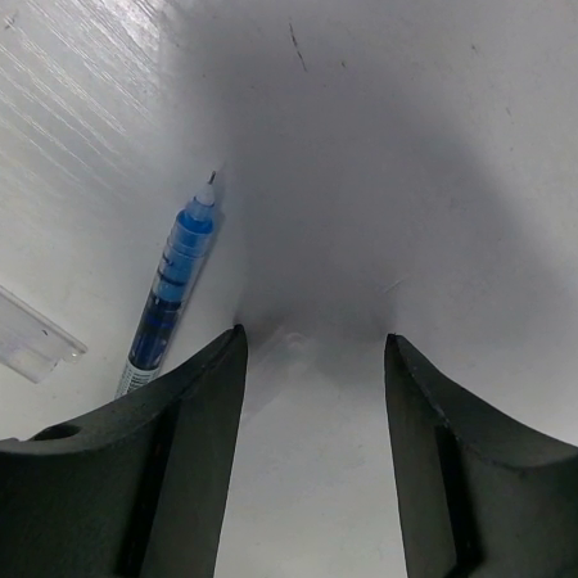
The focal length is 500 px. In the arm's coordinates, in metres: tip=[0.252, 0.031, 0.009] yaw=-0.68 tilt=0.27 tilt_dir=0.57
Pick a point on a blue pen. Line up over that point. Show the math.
Blue pen: at (172, 294)
Going straight down, the gripper lands at: (315, 332)
Offset right in the image ≈ -0.037 m
Offset up in the image ≈ 0.022 m
Image right, in the arm's axes = (cos(yaw), sin(yaw)) = (cos(-0.68), sin(-0.68)) = (0.778, -0.629)
Image up, in the arm's axes = (-sin(yaw), cos(yaw)) = (0.629, 0.778)
Move = offset right · image right + offset up · image up = -0.037 · (0.778, -0.629) + 0.022 · (0.629, 0.778) = (-0.015, 0.040) m
Goal = tip + move = (0.252, 0.031) + (-0.015, 0.040) = (0.237, 0.071) m
Length of the move = √((-0.015)² + 0.040²) = 0.043 m
Lined up before moving (within 0.02 m)? 0.043 ≥ 0.02, so no
